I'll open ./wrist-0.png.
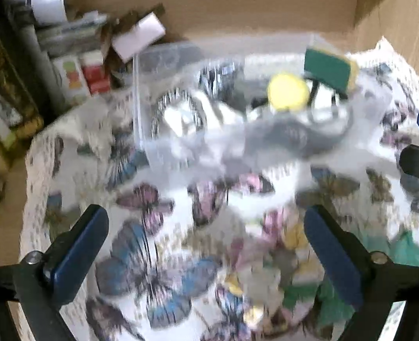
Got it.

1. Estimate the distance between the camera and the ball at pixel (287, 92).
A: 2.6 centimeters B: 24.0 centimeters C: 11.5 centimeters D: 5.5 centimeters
B
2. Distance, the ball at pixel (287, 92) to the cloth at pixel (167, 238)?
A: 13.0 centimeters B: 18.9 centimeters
B
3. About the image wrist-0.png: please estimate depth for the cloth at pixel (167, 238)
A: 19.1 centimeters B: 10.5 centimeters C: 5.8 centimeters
A
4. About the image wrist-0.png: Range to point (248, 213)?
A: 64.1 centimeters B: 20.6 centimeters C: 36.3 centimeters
B
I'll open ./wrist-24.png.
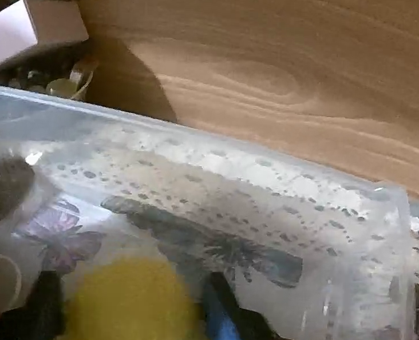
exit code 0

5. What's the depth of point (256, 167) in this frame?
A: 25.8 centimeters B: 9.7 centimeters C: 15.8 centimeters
C
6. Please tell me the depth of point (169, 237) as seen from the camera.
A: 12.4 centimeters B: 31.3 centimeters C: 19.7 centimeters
C
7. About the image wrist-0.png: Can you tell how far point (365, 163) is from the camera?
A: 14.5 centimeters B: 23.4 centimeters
B
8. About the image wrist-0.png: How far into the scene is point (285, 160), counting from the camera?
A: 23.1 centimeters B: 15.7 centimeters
A
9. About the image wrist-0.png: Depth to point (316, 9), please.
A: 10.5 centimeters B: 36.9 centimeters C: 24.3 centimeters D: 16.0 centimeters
B
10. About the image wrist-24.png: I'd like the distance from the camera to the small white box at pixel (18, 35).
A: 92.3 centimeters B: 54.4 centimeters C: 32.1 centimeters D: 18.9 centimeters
D
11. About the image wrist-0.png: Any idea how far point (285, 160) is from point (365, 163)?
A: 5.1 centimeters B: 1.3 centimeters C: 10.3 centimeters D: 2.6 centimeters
C
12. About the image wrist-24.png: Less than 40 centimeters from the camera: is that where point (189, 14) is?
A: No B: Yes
B
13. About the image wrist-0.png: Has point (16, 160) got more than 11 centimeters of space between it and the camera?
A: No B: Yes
B
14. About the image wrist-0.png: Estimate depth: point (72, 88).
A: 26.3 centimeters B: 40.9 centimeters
A
